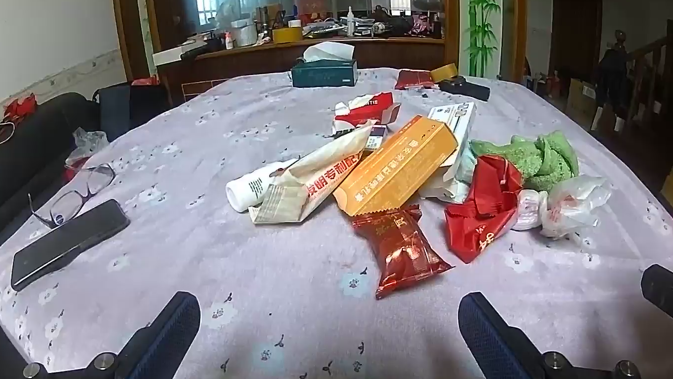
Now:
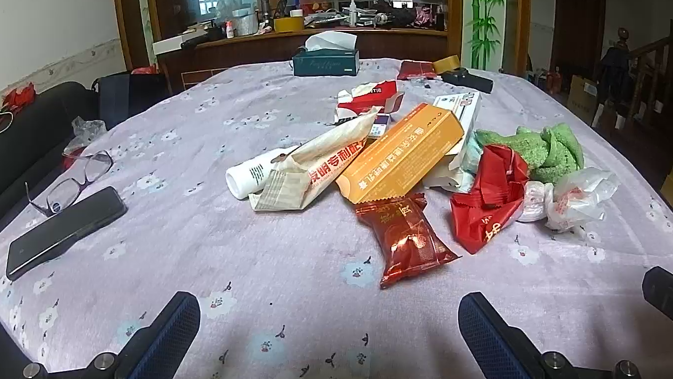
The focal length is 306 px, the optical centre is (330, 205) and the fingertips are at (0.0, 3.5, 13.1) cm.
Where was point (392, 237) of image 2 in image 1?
[387, 248]
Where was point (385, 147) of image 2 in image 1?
[380, 160]
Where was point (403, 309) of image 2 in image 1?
[398, 318]
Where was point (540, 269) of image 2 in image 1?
[534, 277]
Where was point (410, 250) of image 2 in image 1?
[404, 261]
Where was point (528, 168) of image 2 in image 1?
[522, 177]
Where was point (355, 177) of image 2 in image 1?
[352, 189]
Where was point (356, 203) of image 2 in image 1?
[352, 215]
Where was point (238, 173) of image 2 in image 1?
[238, 187]
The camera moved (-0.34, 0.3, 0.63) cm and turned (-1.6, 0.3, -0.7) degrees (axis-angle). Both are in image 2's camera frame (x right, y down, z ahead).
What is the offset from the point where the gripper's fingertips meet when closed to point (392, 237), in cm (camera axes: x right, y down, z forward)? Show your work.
Match in image 1: (387, 248)
Lens distortion: small
With the camera's turn undone = (387, 248) rotated by (1.6, -0.3, 0.7) degrees = (385, 240)
Disparity in x = 385 - 392 = -7 px, too small to triangulate
Depth by eye ≈ 18.3 cm
Right of the camera = (x - centre x) · depth / focal length = (392 - 330) · 18.3 / 306 = 3.7 cm
Down from the camera = (y - centre y) · depth / focal length = (237 - 205) · 18.3 / 306 = 1.9 cm
Offset = (right, down, depth) - fingertips = (3.7, 1.9, 18.3) - (0.0, 3.5, 13.1) = (3.7, -1.6, 5.2) cm
Would the fingertips close on that exact spot? no
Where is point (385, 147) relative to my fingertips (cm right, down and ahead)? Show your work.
Match in image 1: (380, 160)
Lens distortion: small
With the camera's turn undone = (380, 160) rotated by (1.6, -0.3, 0.7) degrees = (379, 152)
Disparity in x = 379 - 385 = -6 px, too small to triangulate
Depth by eye ≈ 24.2 cm
Right of the camera ≈ 4.5 cm
Down from the camera ≈ -4.7 cm
Offset = (right, down, depth) - fingertips = (4.5, -4.7, 24.2) - (0.0, 3.5, 13.1) = (4.5, -8.2, 11.1) cm
Would the fingertips close on that exact spot? no
